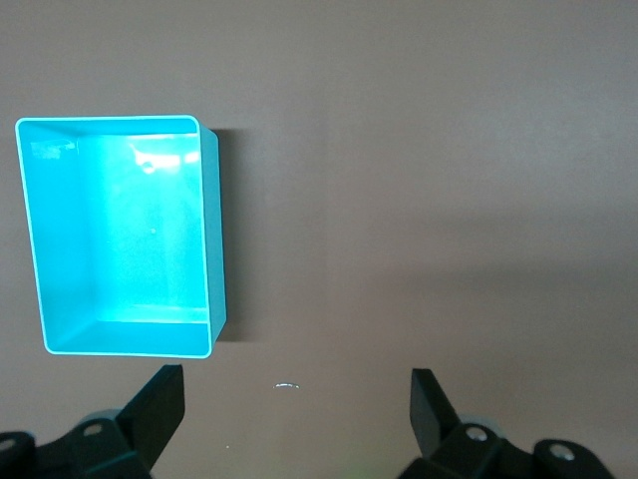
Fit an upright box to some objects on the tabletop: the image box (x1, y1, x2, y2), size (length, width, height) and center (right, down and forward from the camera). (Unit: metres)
1. blue plastic bin: [16, 116, 225, 358], [0.326, 0.251, 0.094], [-0.267, -0.005, 0.564] m

